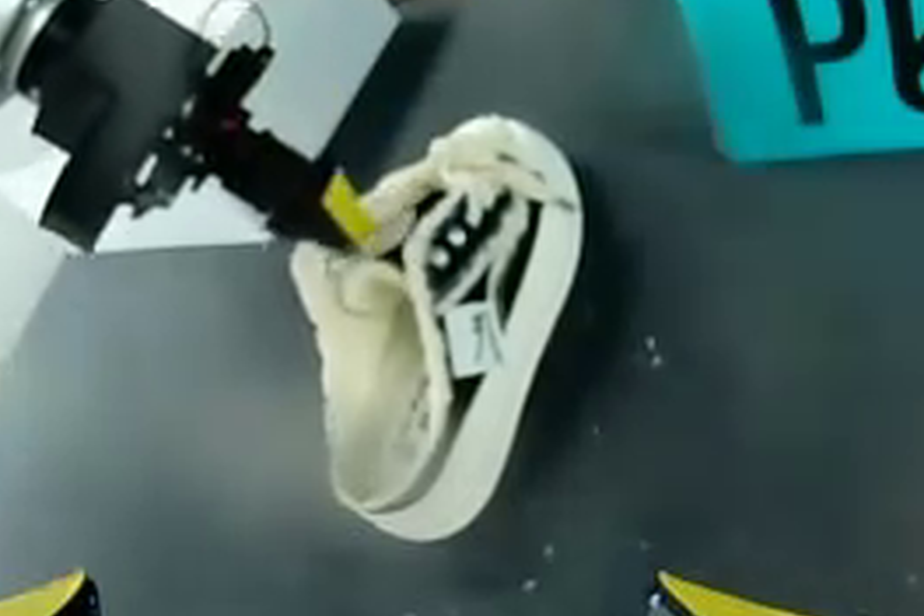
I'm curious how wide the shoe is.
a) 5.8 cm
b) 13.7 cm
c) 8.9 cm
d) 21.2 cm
b
